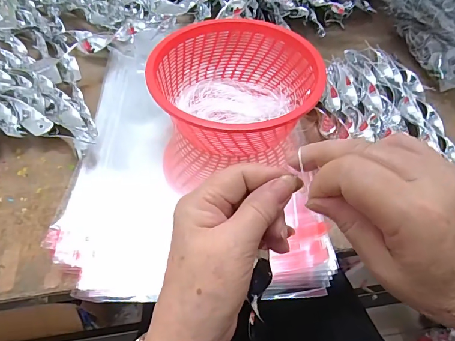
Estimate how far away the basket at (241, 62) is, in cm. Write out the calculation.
Endpoints: (146, 82), (326, 82)
Actual span ~ 20.4 cm
Span in pixels = 326 - 146 = 180 px
Focal length ~ 350 px
Distance from the camera = focal length * actual span / span in pixels = 350 * 20.4 / 180 = 39.7 cm
